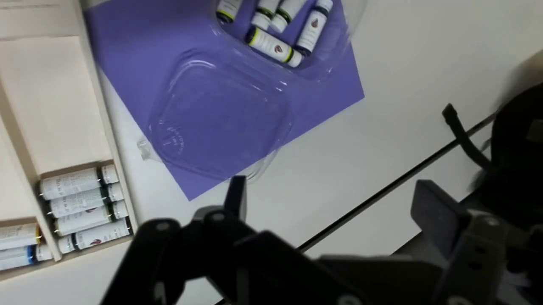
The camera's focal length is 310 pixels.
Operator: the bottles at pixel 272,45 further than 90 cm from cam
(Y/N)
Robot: N
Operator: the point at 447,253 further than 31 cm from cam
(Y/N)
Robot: N
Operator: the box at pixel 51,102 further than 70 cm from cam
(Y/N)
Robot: N
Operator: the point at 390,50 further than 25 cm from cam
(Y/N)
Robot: Y
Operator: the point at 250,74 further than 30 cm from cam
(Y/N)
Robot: Y
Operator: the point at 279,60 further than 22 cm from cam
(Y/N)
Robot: Y
